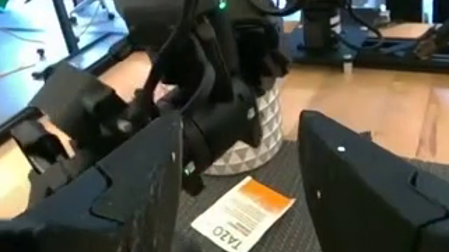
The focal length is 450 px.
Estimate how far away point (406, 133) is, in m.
0.524
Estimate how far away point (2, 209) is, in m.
0.527
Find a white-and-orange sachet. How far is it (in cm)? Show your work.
Pixel: (242, 214)
Edges: (213, 243), (269, 187)
Size in the image = √((269 − 213)² + (243 − 187)²) = 79 px
Actual size ≈ 8.2 cm
Distance from the camera = focal length × actual size ÷ size in the image = 450 × 8.2 ÷ 79 = 46.7 cm
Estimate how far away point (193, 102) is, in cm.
29.0
